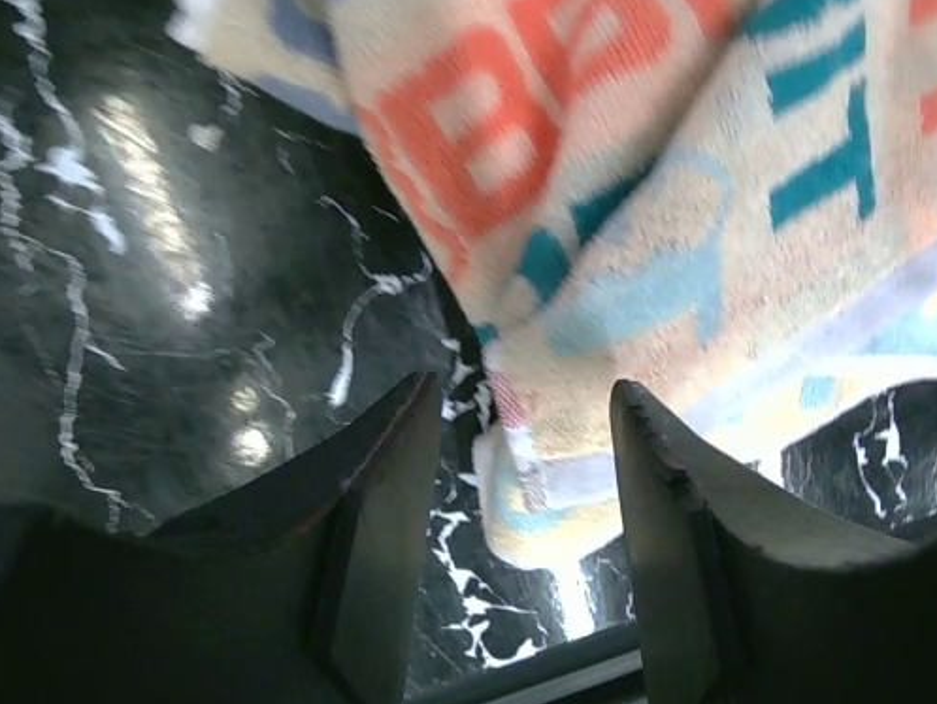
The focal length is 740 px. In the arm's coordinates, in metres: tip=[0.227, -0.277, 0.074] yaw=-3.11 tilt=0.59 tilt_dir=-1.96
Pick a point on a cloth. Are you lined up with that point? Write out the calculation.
Cloth: pixel (696, 106)
Where the gripper would land: (502, 359)
Offset right in the image ≈ 0.040 m
Offset up in the image ≈ 0.057 m
Image right, in the arm's axes = (cos(yaw), sin(yaw)) = (cos(-3.11), sin(-3.11)) = (-1.000, -0.032)
Image up, in the arm's axes = (-sin(yaw), cos(yaw)) = (0.032, -1.000)
Move = offset right * image right + offset up * image up = 0.040 * (-1.000, -0.032) + 0.057 * (0.032, -1.000) = (-0.038, -0.058) m
Goal = tip + move = (0.227, -0.277) + (-0.038, -0.058) = (0.189, -0.335) m
Distance to move = sqrt((-0.038)^2 + (-0.058)^2) = 0.069 m
Lined up (within 0.02 m)? 0.069 >= 0.02, so no
